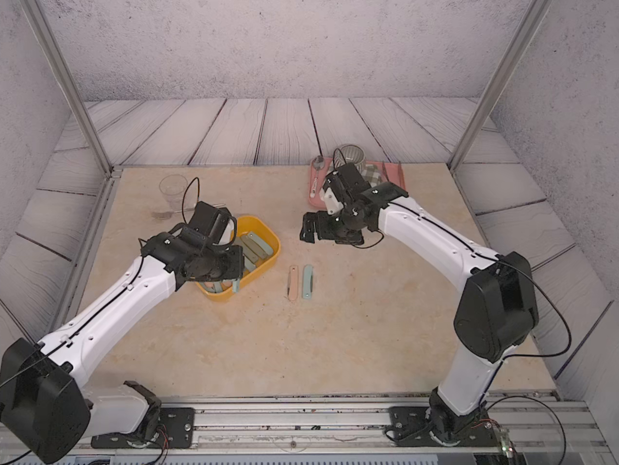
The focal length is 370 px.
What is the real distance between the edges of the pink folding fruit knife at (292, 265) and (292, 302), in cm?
9.7
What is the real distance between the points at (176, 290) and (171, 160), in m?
0.765
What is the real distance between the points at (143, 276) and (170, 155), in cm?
78.5
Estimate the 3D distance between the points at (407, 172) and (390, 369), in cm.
64.2
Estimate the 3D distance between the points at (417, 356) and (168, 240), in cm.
64.9
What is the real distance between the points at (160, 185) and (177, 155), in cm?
20.4
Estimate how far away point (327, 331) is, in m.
0.880
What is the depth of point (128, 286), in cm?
49.4
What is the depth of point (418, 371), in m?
0.819
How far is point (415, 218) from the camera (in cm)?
58.0
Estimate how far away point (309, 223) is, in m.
0.804
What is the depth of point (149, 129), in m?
1.166
